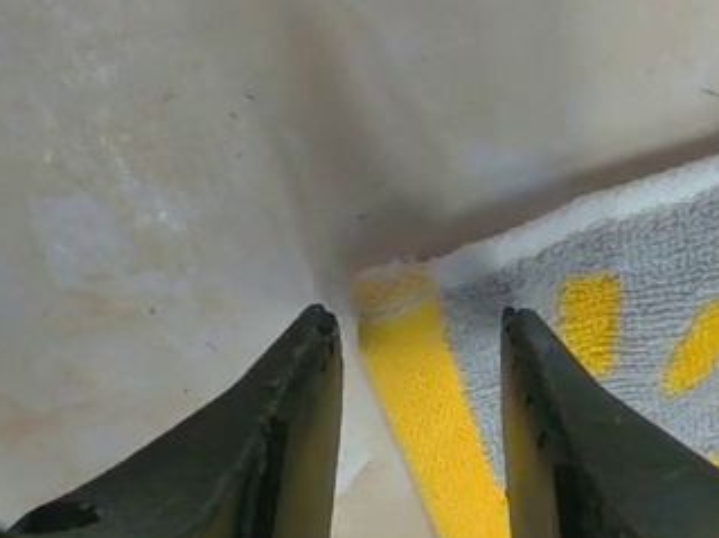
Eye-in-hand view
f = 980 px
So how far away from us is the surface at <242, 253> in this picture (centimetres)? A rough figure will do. Approx. 15 cm.
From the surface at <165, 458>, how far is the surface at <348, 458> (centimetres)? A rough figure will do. Approx. 9 cm.
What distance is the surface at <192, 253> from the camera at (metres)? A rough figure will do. Approx. 0.15 m.
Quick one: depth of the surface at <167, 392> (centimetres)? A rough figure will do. Approx. 17 cm.
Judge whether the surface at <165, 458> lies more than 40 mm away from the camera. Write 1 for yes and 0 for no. 1
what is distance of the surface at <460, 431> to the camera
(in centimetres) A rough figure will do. Approx. 17 cm.
